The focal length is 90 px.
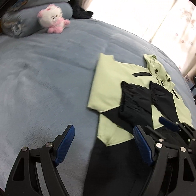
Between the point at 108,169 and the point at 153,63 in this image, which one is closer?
the point at 108,169

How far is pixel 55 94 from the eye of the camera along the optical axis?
0.628 ft

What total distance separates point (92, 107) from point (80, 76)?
0.341 feet

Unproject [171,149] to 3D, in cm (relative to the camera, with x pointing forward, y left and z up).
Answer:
(5.7, -6.9, -4.9)

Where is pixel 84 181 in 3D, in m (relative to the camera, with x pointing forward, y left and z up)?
(0.110, 0.027, -0.141)

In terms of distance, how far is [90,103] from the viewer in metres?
0.19

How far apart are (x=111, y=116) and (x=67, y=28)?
60.2 centimetres

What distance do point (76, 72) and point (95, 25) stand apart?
63.4cm

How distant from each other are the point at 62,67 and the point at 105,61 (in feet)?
0.46

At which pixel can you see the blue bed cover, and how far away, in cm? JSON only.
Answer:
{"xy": [35, 84], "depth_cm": 19.0}

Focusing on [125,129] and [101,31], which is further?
[101,31]

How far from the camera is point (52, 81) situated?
0.21m

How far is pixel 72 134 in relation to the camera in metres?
0.11

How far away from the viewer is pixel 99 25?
2.081 ft

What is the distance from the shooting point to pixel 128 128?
0.19m

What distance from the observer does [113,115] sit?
19.4 cm

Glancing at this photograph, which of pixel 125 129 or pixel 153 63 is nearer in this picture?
pixel 125 129

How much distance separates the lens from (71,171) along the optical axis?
117 mm
